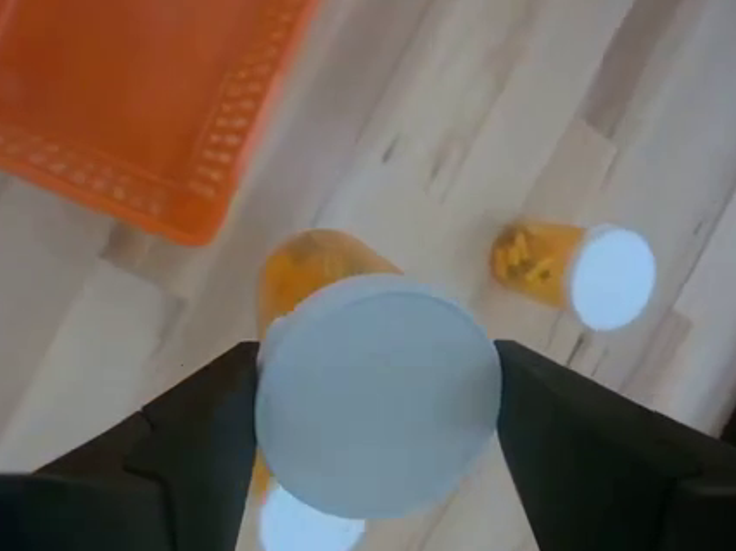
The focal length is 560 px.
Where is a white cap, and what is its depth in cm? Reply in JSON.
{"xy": [380, 368], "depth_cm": 9.4}
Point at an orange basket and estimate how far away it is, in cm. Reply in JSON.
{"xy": [85, 66], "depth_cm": 22.3}
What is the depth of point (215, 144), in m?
0.23
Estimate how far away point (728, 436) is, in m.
0.37
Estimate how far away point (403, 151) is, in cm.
27.3
